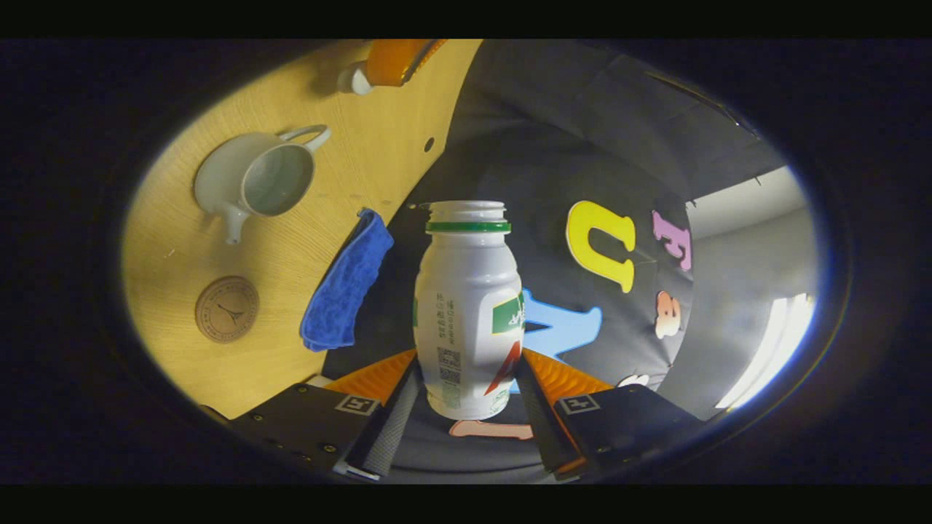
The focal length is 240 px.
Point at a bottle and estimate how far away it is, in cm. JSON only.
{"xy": [467, 284], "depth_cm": 9.6}
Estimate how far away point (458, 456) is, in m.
0.404
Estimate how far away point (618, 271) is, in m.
0.562
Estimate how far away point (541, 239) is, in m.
0.559
